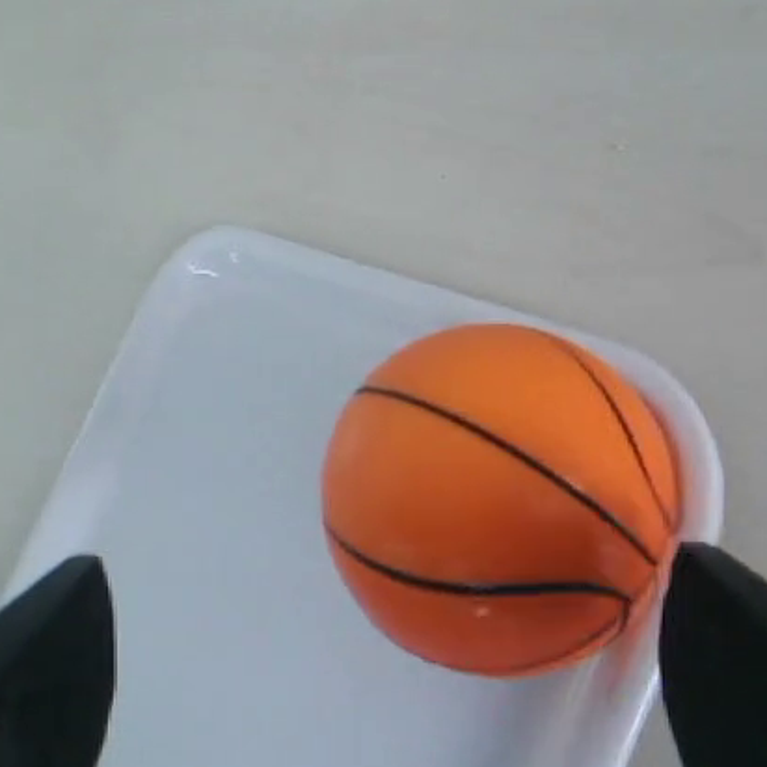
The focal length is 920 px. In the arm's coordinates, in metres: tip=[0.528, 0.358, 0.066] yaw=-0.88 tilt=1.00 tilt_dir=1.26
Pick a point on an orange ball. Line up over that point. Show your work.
Orange ball: at (501, 497)
Where the gripper would land: (464, 633)
Gap right in the image ~ 0.010 m
Gap up in the image ~ 0.017 m
Image right, in the arm's axes = (cos(yaw), sin(yaw)) = (cos(-0.88), sin(-0.88)) = (0.637, -0.771)
Image up, in the arm's axes = (-sin(yaw), cos(yaw)) = (0.771, 0.637)
Move = gap right * image right + gap up * image up = 0.010 * (0.637, -0.771) + 0.017 * (0.771, 0.637) = (0.019, 0.003) m
New position = tip + move = (0.528, 0.358) + (0.019, 0.003) = (0.547, 0.361) m
Distance to move = sqrt(0.019**2 + 0.003**2) = 0.019 m
Lined up before the move (within 0.02 m)? 0.019 < 0.02, so yes
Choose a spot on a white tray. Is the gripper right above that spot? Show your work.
White tray: at (226, 578)
Where the gripper would land: (464, 633)
Gap right in the image ~ -0.104 m
Gap up in the image ~ 0.029 m
Image right, in the arm's axes = (cos(yaw), sin(yaw)) = (cos(-0.88), sin(-0.88)) = (0.637, -0.771)
Image up, in the arm's axes = (-sin(yaw), cos(yaw)) = (0.771, 0.637)
Move = gap right * image right + gap up * image up = -0.104 * (0.637, -0.771) + 0.029 * (0.771, 0.637) = (-0.044, 0.099) m
New position = tip + move = (0.528, 0.358) + (-0.044, 0.099) = (0.484, 0.457) m
Distance to move = sqrt((-0.044)**2 + 0.099**2) = 0.108 m
Lined up (within 0.02 m)? 0.108 >= 0.02, so no
